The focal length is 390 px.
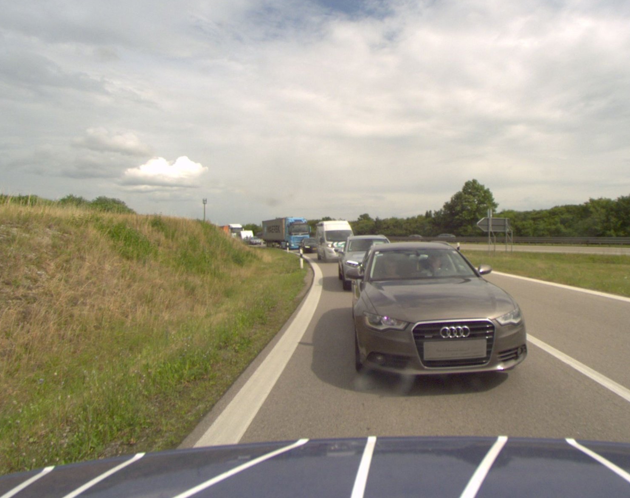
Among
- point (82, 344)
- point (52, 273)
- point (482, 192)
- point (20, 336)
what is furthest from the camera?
point (482, 192)

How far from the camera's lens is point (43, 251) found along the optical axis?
34.2 ft

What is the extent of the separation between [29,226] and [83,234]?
191 centimetres

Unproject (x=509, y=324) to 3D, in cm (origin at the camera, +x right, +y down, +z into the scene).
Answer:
(196, 75, 362)

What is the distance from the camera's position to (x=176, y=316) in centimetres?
1071

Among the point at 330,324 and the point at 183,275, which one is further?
the point at 183,275

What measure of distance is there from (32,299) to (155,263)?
5.70 metres

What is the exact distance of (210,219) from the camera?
113 ft

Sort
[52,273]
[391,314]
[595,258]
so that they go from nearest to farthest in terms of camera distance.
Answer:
[391,314] → [52,273] → [595,258]

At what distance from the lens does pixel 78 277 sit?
10010 mm

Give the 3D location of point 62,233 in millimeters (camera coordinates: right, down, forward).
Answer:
(-7018, -459, 12273)

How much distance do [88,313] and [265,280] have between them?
25.8 feet

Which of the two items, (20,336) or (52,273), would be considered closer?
(20,336)

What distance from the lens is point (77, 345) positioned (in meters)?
7.70

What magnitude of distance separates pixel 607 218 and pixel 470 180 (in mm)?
28652

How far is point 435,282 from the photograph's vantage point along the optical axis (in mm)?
5746

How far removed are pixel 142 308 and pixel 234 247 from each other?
696 inches

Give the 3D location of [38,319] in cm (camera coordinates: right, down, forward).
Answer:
(-482, 126, 780)

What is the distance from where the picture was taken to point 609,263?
69.0 feet

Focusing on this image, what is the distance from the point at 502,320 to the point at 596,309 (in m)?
5.43

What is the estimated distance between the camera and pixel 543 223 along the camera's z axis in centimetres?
5665

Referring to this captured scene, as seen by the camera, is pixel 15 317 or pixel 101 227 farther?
pixel 101 227

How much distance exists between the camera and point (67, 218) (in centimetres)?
1623
